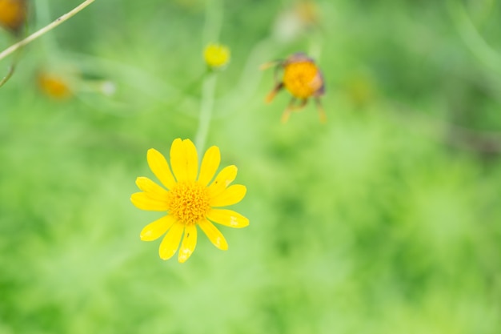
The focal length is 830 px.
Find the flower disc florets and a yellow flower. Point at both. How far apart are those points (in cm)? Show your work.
Flower disc florets: at (189, 203), depth ≈ 15.1 cm
Yellow flower: at (188, 199), depth ≈ 15.1 cm
Difference across the image ≈ 0.1 cm
Depth difference = 15.1 − 15.1 = 0.0 cm
Total distance = √(difference across the image² + depth difference²) = √(0.1² + 0.0²) = 0.1 cm
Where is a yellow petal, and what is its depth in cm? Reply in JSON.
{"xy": [228, 218], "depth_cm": 14.9}
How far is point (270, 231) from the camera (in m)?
0.22
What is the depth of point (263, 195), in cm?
22.2
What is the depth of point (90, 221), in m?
0.20
